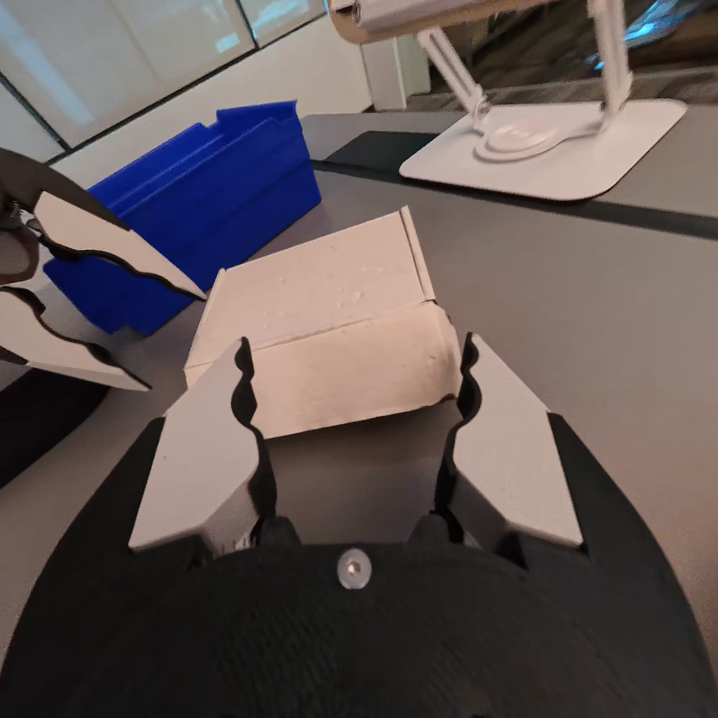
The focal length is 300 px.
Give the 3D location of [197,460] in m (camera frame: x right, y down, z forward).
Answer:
(-0.039, 0.025, 0.073)

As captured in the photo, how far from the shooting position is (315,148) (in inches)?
20.56

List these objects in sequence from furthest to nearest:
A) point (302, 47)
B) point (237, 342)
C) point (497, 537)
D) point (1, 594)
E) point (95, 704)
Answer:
1. point (302, 47)
2. point (1, 594)
3. point (237, 342)
4. point (497, 537)
5. point (95, 704)

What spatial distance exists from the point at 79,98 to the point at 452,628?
120.66 inches

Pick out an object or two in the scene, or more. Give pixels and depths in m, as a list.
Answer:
- blue plastic bin (217,205): 0.307 m
- dark mat (373,151): 0.434 m

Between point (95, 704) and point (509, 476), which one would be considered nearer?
point (95, 704)

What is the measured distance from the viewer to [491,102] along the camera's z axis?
2226 mm

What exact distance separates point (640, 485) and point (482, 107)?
1.337 ft

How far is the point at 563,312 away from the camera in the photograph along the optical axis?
0.618 ft

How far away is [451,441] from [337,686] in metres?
0.05

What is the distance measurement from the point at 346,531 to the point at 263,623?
120 millimetres

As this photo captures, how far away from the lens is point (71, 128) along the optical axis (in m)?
1.93

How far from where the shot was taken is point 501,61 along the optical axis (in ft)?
8.85

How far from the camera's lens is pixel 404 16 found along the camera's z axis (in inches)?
9.05

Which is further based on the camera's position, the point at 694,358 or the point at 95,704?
the point at 694,358

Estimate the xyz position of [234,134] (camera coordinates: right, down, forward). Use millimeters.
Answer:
(-179, -322, 432)

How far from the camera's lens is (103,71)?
190.3 centimetres

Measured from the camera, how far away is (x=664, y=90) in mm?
1606
